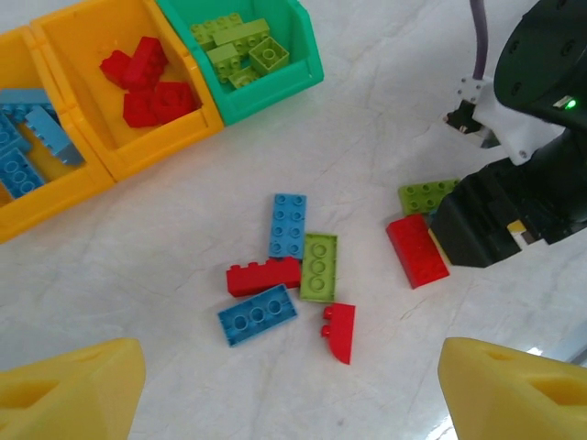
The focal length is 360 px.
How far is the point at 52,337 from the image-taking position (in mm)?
326

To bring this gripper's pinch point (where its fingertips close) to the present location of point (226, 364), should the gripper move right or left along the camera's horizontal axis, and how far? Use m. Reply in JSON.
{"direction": "left", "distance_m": 0.055}

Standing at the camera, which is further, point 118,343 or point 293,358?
point 293,358

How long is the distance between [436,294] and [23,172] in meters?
0.421

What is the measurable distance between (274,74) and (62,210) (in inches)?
9.75

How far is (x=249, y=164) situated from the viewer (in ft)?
1.261

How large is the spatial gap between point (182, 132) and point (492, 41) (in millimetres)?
388

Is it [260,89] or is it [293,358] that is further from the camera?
[260,89]

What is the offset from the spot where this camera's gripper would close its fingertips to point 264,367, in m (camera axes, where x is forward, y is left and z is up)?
(0.221, 0.022, -0.093)

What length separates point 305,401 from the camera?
0.304 meters

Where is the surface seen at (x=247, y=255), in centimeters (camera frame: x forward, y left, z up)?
(35.0, 4.0, -3.3)

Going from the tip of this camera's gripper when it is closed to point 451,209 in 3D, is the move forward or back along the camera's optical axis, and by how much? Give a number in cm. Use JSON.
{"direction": "forward", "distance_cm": 17.8}

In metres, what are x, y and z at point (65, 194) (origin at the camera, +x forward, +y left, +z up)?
(0.336, 0.210, 0.025)

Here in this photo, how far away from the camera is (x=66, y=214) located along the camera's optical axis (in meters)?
0.368

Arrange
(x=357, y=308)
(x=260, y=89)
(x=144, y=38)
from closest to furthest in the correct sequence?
(x=357, y=308) → (x=260, y=89) → (x=144, y=38)

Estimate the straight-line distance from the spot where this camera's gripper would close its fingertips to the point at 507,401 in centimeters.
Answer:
4.8

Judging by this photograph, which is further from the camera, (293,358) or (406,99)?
(406,99)

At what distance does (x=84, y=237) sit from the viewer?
1.178 ft

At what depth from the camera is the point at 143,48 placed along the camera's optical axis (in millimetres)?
399

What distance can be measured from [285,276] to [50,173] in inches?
10.97

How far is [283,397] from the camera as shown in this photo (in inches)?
12.02

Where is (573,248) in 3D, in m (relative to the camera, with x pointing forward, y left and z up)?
(0.346, -0.277, -0.027)

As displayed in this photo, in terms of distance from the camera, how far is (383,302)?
0.332 m

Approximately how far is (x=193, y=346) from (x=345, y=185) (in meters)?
0.214

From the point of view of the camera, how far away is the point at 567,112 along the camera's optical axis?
0.165 meters

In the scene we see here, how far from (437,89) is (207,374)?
1.279 ft

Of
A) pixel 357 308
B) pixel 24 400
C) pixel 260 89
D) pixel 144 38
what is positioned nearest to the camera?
pixel 24 400
